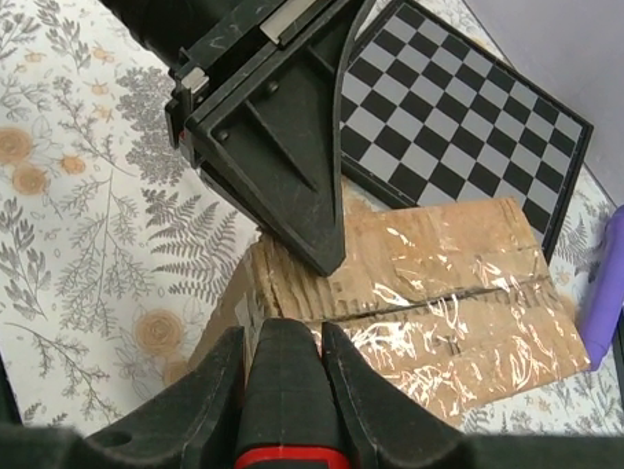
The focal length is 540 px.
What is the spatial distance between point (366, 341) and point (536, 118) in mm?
564

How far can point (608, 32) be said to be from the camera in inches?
27.25

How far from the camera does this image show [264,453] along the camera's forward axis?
76 millimetres

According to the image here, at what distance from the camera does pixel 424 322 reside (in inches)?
10.10

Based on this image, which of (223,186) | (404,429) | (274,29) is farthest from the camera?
(223,186)

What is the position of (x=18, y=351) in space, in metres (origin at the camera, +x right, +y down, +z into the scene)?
(-0.218, 0.087, 0.386)

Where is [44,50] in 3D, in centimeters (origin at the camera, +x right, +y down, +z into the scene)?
(-26.2, -18.0, 52.6)

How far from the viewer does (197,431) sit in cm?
7.6

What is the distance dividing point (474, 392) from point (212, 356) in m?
0.17

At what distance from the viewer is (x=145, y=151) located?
508 millimetres

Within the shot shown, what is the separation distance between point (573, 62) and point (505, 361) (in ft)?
2.00

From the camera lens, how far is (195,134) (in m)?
0.21

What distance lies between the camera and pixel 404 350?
0.806 feet

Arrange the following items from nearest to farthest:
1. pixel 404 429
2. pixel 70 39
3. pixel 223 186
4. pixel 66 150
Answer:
1. pixel 404 429
2. pixel 223 186
3. pixel 66 150
4. pixel 70 39

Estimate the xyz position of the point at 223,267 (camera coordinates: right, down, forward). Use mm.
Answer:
(-79, 30, 477)

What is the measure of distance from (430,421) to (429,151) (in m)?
0.55

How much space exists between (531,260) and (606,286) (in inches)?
13.85

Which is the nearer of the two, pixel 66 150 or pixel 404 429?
pixel 404 429

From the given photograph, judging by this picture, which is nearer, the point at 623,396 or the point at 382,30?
the point at 623,396

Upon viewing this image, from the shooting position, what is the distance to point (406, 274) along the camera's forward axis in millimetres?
269

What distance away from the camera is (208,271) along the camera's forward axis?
1.543 ft

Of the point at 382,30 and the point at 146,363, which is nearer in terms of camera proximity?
the point at 146,363

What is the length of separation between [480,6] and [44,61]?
0.62 meters
